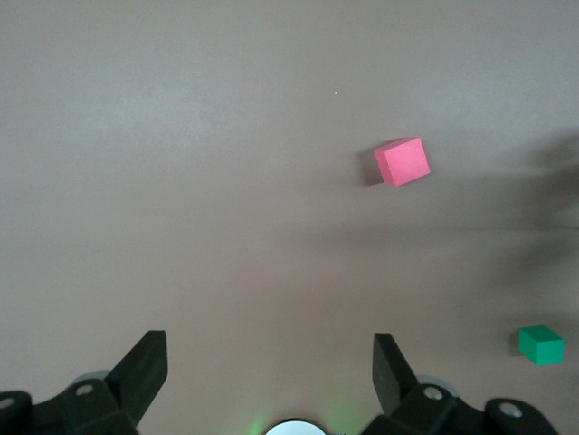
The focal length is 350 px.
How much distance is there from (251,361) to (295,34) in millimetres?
589

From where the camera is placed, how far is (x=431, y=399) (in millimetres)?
101

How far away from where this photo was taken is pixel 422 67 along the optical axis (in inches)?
22.47

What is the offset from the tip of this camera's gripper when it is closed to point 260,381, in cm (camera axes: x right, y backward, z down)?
(-5.4, -53.1, 25.7)

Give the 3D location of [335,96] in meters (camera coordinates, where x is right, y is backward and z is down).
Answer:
(0.071, -0.577, -0.205)

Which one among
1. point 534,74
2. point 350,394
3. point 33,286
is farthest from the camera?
point 350,394

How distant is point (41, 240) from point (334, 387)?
24.19 inches

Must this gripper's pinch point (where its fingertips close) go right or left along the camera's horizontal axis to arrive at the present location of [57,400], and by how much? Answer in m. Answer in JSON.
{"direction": "left", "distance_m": 0.061}

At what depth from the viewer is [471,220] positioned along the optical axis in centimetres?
63.3

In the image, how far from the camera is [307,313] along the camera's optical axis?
664 mm

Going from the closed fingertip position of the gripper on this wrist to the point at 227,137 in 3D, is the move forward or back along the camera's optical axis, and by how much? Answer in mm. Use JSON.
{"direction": "forward", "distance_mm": 422}

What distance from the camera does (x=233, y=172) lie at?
23.60 inches

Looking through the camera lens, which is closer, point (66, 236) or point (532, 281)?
point (66, 236)

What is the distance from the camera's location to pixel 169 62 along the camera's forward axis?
55.6 centimetres

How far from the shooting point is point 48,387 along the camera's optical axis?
681 millimetres

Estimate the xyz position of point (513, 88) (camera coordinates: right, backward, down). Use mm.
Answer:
(371, -583, -223)

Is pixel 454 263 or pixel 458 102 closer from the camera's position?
pixel 458 102

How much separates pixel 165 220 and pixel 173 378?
12.56 inches

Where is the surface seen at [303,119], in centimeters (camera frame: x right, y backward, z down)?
(1.9, -58.3, -17.0)

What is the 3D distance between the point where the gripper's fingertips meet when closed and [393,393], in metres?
0.063

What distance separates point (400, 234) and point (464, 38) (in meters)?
0.337

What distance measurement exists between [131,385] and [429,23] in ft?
2.089

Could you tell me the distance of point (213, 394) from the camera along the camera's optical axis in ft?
2.291

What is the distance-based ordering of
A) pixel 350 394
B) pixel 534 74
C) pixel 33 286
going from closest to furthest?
pixel 534 74, pixel 33 286, pixel 350 394

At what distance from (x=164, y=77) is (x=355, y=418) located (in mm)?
741

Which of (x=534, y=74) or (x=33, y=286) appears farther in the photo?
(x=33, y=286)

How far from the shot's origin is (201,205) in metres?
0.610
